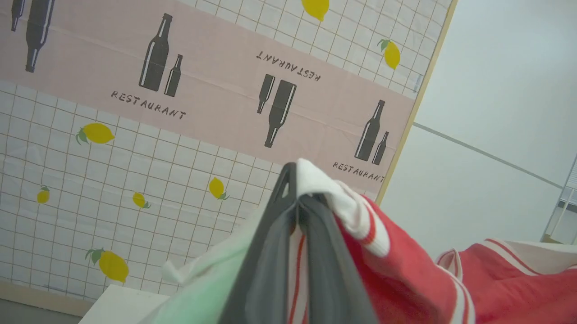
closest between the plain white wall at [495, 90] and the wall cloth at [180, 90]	the wall cloth
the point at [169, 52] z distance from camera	0.51 metres
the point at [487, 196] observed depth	0.95 metres
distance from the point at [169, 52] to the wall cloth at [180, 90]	0.09 metres
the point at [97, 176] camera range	0.53 metres
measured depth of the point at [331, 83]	0.59 metres
